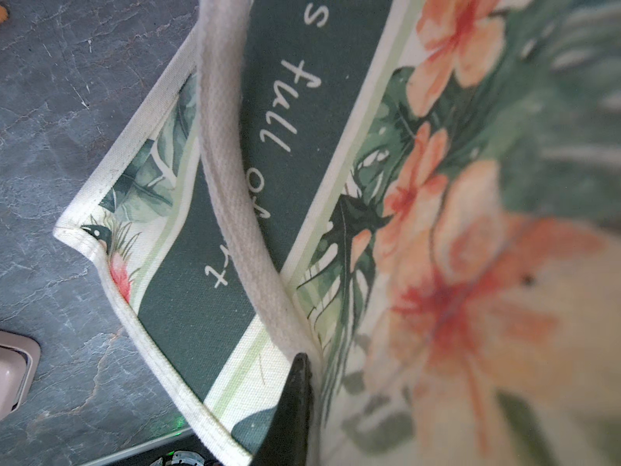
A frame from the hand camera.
<question>Work out how far point x=193, y=411 is from the camera's viewpoint.</question>
<answer>Estimated at 149mm.</answer>
<question>How far back from the lens is point x=244, y=409?</question>
<answer>137mm from the camera.</answer>
<question>Say how far point x=160, y=27 is from point x=408, y=56.</question>
<answer>My estimate is 238mm.</answer>
<question>What's the camera's distance to point x=338, y=55?</question>
<answer>94mm or so.</answer>
<question>distance from point x=130, y=164 to point x=338, y=55?</question>
<answer>My estimate is 173mm.</answer>
<question>From the camera's point of view, how much farther is point x=182, y=326 than point x=408, y=56?</question>
<answer>Point x=182, y=326 is farther by 79mm.</answer>
<question>Say the depth of point x=130, y=164.</question>
<answer>About 194mm from the camera.</answer>
